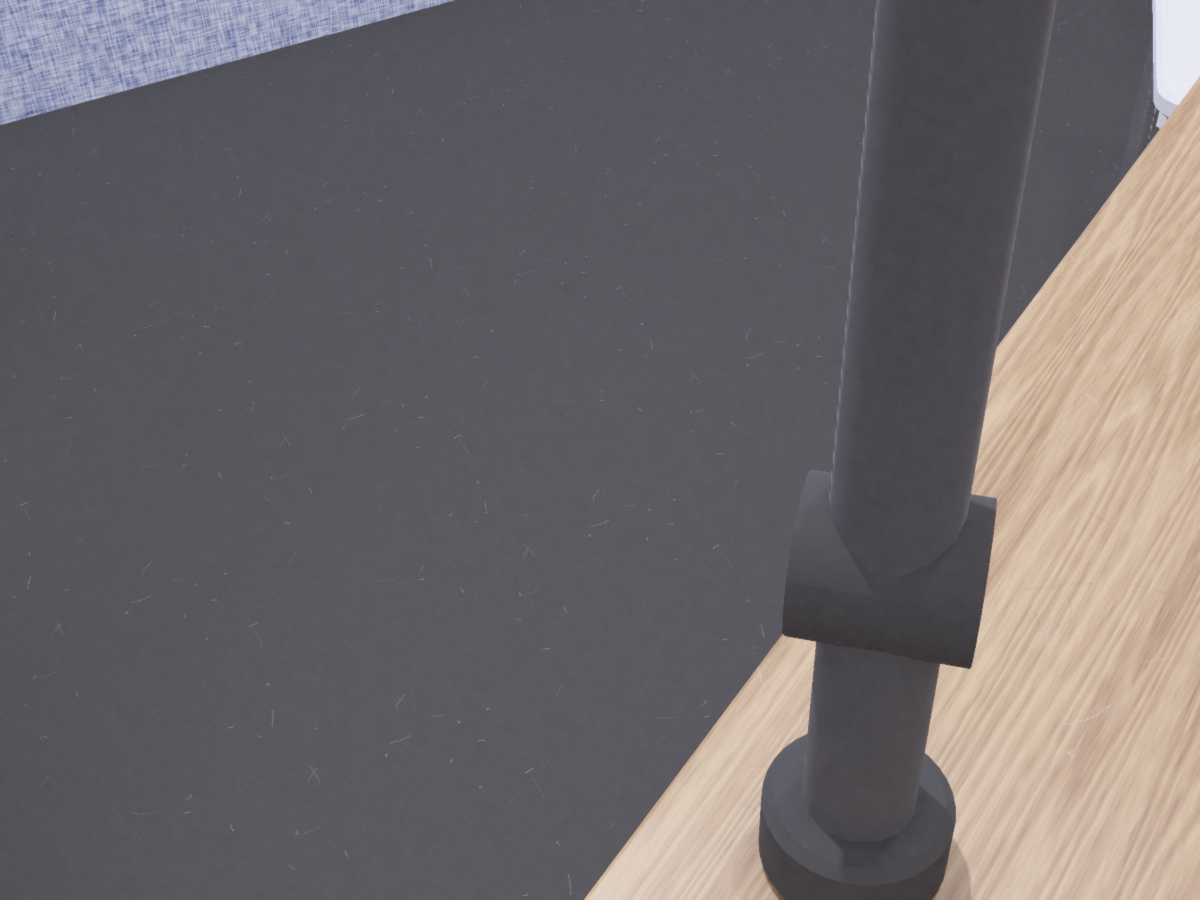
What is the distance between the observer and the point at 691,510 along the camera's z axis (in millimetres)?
1934

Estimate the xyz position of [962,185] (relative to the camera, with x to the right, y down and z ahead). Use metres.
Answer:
(0.085, -0.062, 0.363)

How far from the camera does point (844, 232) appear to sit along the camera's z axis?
2.39m

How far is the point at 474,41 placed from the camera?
9.544ft

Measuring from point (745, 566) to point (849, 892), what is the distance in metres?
1.33

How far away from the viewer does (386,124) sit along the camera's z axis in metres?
2.68

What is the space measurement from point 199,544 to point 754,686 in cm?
139.9

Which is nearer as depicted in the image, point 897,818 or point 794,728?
point 897,818

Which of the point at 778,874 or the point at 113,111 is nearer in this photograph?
the point at 778,874

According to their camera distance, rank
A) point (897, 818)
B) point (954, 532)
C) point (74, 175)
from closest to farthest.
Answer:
point (954, 532)
point (897, 818)
point (74, 175)

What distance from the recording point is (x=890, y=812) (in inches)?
20.60

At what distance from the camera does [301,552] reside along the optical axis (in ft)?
6.23

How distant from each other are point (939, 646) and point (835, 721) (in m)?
0.06

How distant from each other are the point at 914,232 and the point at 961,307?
2.6cm

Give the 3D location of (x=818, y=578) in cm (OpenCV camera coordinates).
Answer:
(6.3, 3.7, 45.2)

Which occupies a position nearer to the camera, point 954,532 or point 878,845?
point 954,532

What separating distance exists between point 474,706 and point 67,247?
115.9 cm

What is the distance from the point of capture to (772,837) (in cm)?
54.1

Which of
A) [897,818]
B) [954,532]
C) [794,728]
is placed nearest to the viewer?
[954,532]

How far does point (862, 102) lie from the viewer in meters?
2.69

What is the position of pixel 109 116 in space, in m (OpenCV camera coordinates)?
(-0.862, -0.586, 2.733)

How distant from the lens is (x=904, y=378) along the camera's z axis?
0.40 meters

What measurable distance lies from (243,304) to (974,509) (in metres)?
1.96
